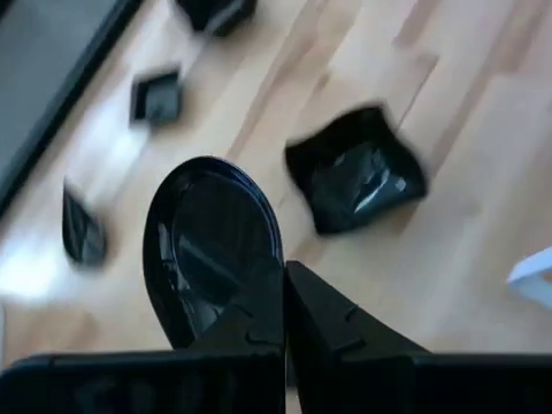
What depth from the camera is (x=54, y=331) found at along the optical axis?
1.192ft

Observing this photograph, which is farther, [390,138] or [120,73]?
[120,73]

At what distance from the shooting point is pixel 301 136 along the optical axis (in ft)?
1.12

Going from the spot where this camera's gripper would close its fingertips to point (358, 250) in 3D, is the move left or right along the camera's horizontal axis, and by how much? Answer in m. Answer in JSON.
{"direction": "right", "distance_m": 0.061}

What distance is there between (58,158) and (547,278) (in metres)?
0.49

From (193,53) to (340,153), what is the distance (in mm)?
214

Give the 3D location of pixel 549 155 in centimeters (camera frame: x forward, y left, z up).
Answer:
(27.7, -19.5, 3.7)

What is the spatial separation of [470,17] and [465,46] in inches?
1.10

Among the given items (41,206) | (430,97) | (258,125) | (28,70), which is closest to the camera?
(430,97)

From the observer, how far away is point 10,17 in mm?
2080

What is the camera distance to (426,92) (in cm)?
31.7

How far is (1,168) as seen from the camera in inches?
69.07

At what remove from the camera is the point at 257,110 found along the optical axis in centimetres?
36.3

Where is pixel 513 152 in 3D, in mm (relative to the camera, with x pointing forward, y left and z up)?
(285, -175, 40)

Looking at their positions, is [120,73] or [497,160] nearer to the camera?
[497,160]

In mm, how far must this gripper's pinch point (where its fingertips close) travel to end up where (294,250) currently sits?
205

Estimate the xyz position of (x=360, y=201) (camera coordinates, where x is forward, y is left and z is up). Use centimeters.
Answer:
(29.5, -6.5, 0.4)

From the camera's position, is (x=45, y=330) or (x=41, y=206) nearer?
(x=45, y=330)

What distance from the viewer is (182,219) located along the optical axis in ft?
0.42

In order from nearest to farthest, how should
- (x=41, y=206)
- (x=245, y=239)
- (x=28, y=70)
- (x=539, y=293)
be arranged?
(x=245, y=239), (x=539, y=293), (x=41, y=206), (x=28, y=70)

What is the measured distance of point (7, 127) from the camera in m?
1.83

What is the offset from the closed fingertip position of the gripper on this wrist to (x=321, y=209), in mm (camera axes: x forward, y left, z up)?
(173, -30, 18)

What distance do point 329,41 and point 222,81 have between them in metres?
0.11

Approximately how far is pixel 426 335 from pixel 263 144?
0.21m

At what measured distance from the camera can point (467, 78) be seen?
1.017ft

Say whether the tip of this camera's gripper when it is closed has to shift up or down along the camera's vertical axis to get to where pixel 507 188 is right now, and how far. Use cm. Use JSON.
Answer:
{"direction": "up", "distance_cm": 3.4}
